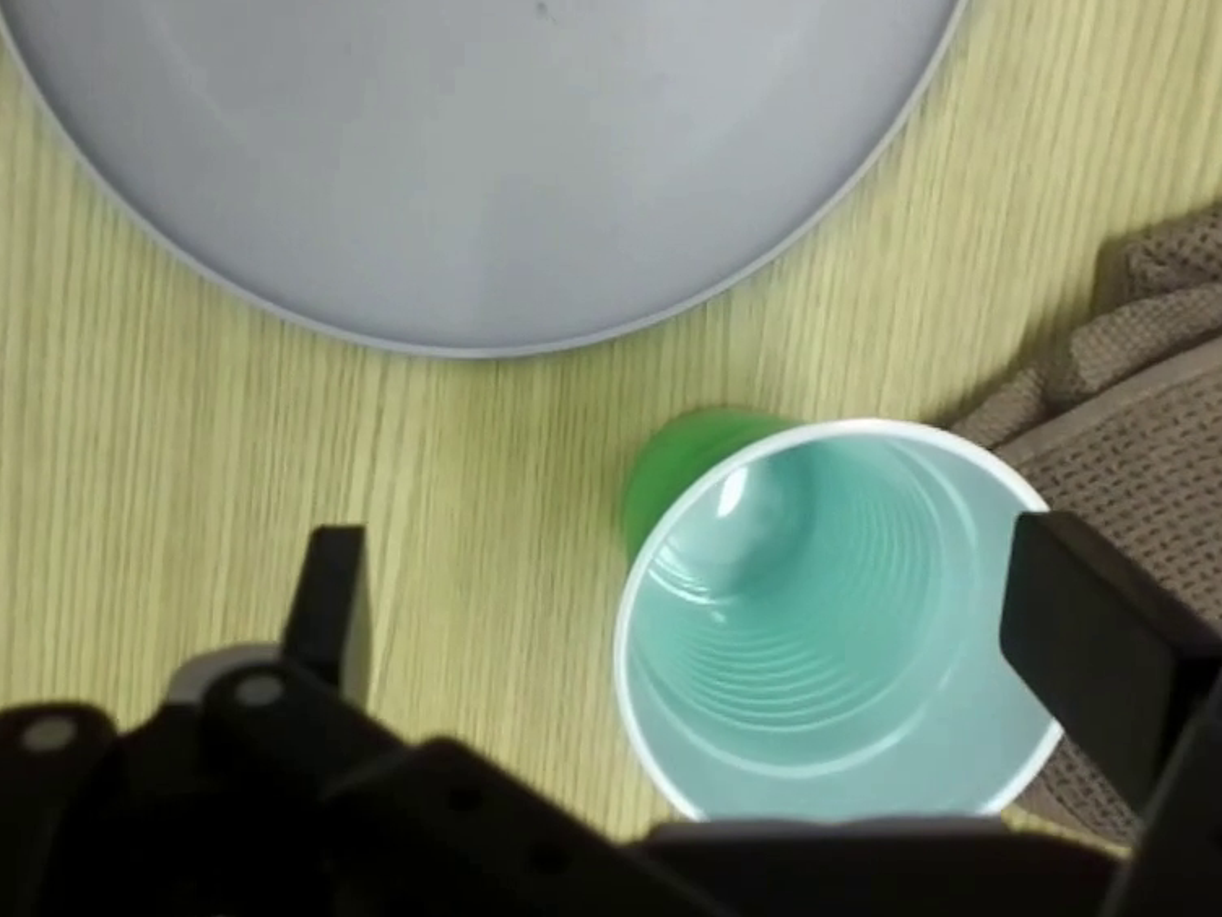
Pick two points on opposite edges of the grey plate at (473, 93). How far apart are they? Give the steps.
Actual size ≈ 23.2 cm
Edges: (47, 108), (907, 108)
Size in pixels = 907 - 47 = 860 px
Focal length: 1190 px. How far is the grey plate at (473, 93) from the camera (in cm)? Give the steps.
Distance = focal length * actual size / size in pixels = 1190 * 23.2 / 860 = 32.1 cm
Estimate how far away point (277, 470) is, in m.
0.345
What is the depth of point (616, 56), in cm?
32.3
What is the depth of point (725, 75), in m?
0.324
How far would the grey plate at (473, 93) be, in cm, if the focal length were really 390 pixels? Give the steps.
Distance = focal length * actual size / size in pixels = 390 * 23.2 / 860 = 10.5 cm
